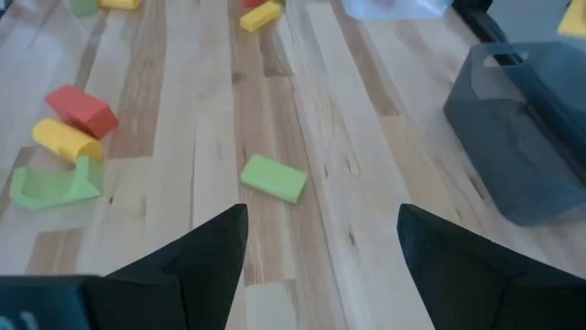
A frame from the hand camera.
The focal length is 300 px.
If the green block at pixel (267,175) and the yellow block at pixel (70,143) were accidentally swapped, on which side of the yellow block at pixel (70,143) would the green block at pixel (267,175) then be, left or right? left
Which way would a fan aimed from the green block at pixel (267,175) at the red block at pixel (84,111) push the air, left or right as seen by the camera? left
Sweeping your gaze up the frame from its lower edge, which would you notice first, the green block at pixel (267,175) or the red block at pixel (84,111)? the green block
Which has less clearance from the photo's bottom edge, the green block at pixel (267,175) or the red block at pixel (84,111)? the green block
